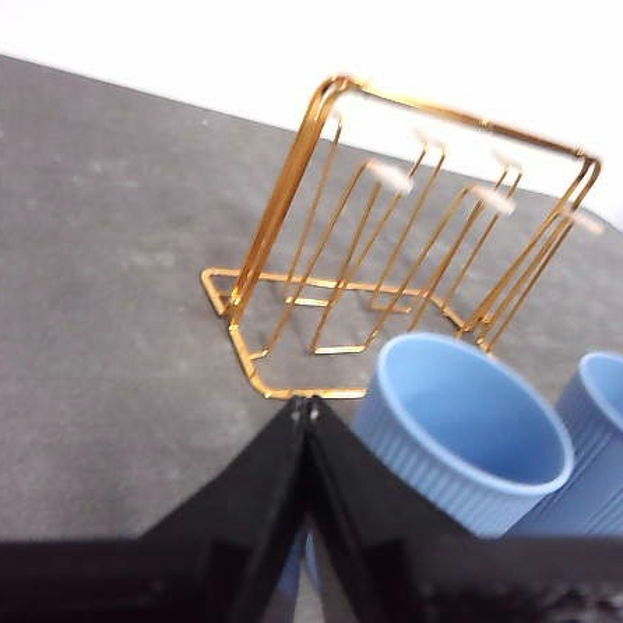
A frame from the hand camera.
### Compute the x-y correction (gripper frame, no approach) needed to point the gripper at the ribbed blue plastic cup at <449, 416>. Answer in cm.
right: 6.7 centimeters, down: 8.7 centimeters

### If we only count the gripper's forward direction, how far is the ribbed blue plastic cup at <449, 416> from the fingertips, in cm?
14.0 centimeters

